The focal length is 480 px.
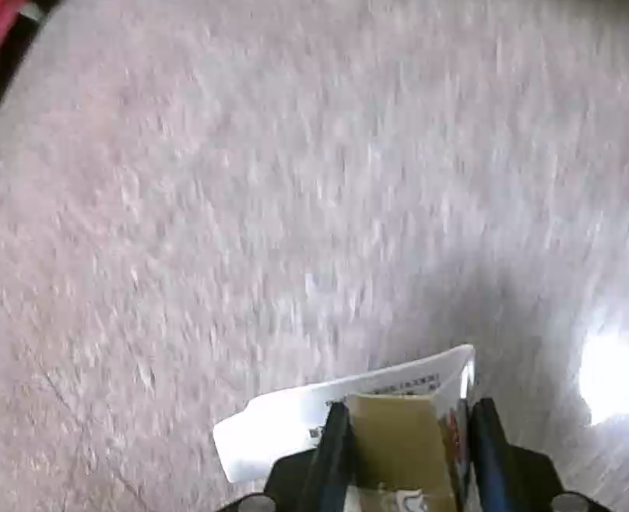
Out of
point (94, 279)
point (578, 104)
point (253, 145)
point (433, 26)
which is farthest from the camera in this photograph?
point (94, 279)

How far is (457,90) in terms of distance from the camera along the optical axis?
25.3 centimetres

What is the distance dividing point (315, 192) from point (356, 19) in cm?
12.6

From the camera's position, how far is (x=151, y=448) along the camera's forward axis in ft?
1.000

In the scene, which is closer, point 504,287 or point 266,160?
point 504,287

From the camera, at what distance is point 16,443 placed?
397 millimetres

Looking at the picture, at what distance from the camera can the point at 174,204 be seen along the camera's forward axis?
33.1 centimetres

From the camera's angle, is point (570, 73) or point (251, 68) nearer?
point (570, 73)

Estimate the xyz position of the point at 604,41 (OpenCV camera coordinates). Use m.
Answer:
(0.159, -0.130, 0.219)

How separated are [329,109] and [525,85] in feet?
0.387

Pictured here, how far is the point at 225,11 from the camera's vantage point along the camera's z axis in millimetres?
356

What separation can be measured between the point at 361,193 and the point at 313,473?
7.61 inches

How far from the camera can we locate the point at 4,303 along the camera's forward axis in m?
0.436

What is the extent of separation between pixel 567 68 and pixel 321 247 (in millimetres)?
174

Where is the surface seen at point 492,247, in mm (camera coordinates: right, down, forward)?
(89, -5, 229)

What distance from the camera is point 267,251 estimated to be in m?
0.287

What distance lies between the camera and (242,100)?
322 mm

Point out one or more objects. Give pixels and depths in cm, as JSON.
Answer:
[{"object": "speckled terrazzo floor", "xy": [326, 149], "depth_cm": 28.3}]
